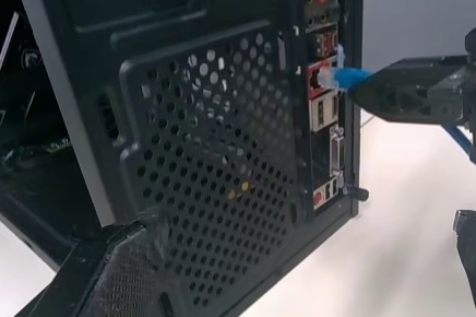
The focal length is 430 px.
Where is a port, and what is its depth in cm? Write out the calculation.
Position in the image: (324, 108)
Edges: (324, 95), (324, 127)
Apparent size = 127 − 95 = 32 px
Physical size ≈ 2.0 cm
Depth = focal length × physical size ÷ apparent size = 430 × 2.0 ÷ 32 = 26.9 cm
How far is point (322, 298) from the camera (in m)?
0.28
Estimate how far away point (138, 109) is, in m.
0.18
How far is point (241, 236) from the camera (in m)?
0.25
